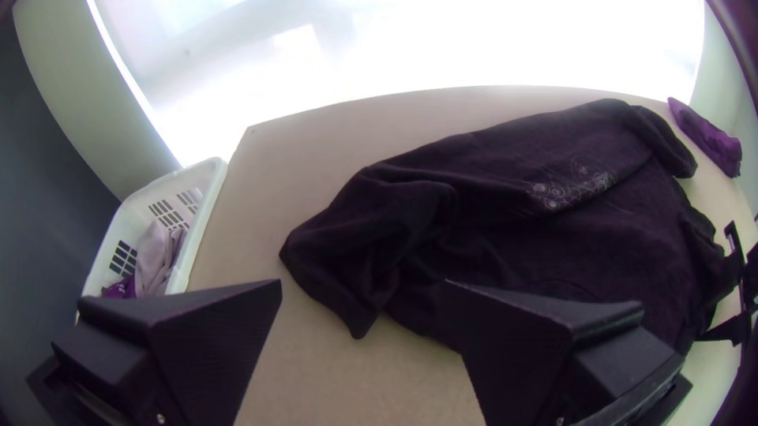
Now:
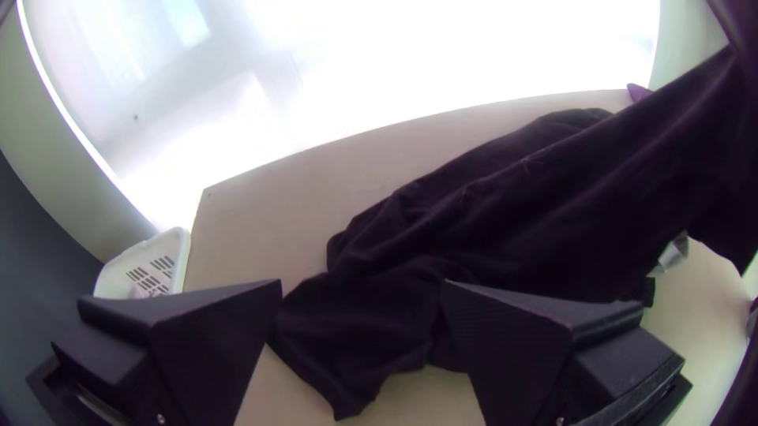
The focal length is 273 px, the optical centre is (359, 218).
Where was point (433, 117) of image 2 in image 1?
[482, 89]
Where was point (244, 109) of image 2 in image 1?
[297, 59]
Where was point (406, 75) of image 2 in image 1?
[458, 50]
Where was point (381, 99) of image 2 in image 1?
[432, 68]
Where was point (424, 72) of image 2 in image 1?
[476, 50]
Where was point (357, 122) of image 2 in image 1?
[406, 88]
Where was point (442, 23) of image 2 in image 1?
[497, 7]
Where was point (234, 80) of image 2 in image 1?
[292, 30]
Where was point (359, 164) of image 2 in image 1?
[409, 117]
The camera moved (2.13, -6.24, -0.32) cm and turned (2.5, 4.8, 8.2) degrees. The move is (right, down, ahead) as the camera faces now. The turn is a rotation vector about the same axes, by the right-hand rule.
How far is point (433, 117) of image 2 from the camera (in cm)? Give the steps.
Same point in image 1: (482, 89)
Lens distortion: too large to triangulate
Depth: about 43.7 cm
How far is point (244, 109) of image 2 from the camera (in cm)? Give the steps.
Same point in image 1: (297, 59)
Lens distortion: too large to triangulate
Depth: about 49.5 cm
